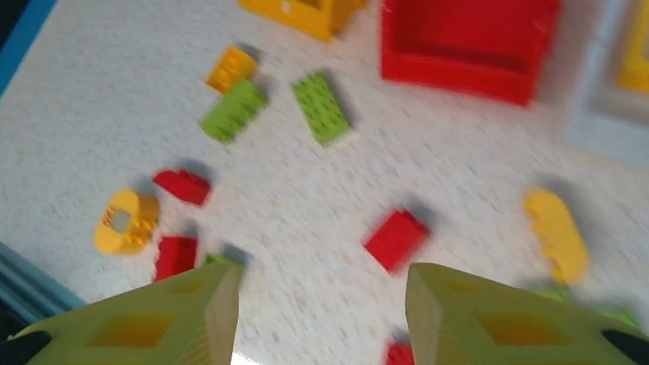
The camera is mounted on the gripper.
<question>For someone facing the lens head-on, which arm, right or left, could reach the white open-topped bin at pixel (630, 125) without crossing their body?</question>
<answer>Left.</answer>
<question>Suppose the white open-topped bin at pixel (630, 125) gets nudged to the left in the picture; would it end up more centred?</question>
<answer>Yes.</answer>
